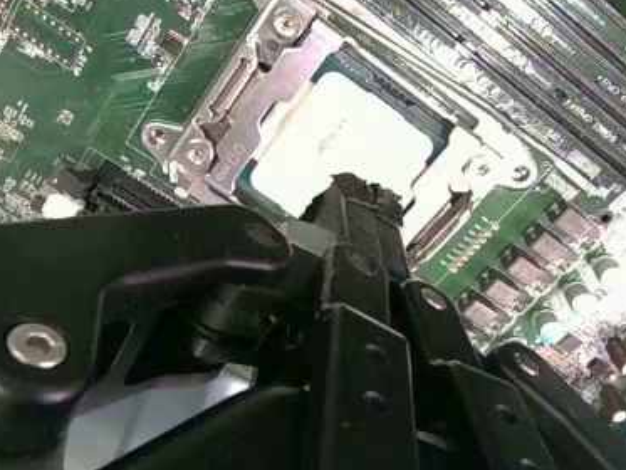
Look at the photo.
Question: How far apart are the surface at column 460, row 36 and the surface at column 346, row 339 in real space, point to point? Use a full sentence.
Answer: The direct distance between the surface at column 460, row 36 and the surface at column 346, row 339 works out to 0.119 m.

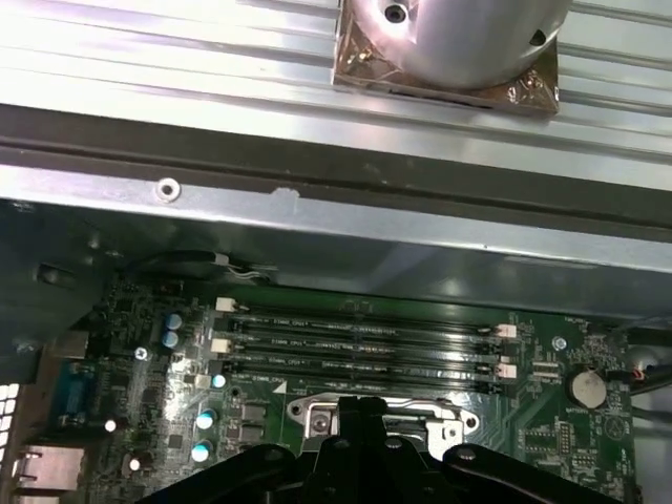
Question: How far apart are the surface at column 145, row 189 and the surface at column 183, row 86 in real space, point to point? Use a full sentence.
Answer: The direct distance between the surface at column 145, row 189 and the surface at column 183, row 86 works out to 0.220 m.

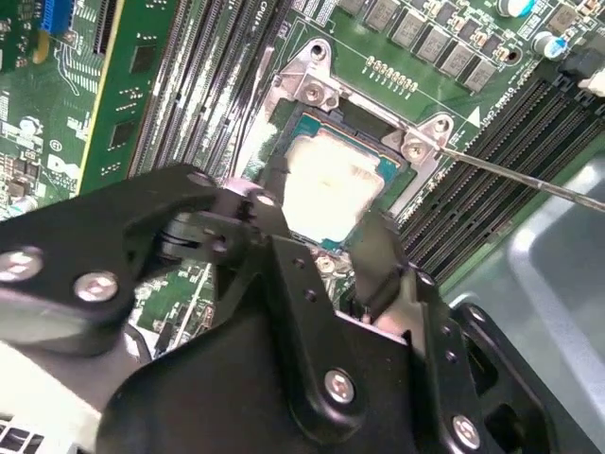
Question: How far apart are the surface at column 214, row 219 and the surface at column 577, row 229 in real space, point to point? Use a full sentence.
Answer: The direct distance between the surface at column 214, row 219 and the surface at column 577, row 229 works out to 0.146 m.

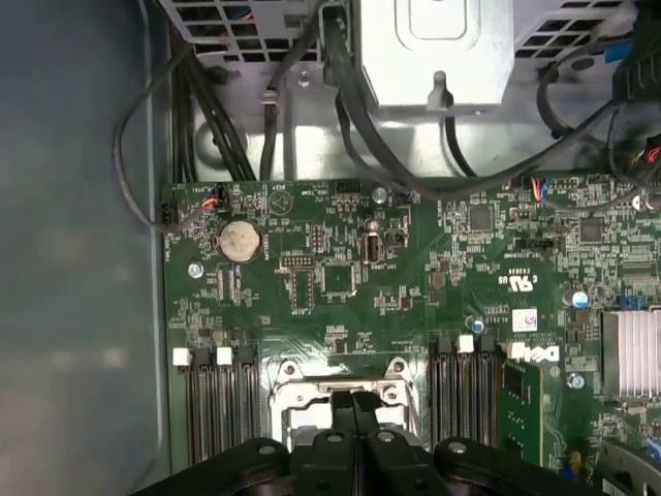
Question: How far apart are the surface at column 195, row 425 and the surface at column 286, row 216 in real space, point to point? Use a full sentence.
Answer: The direct distance between the surface at column 195, row 425 and the surface at column 286, row 216 works out to 0.115 m.

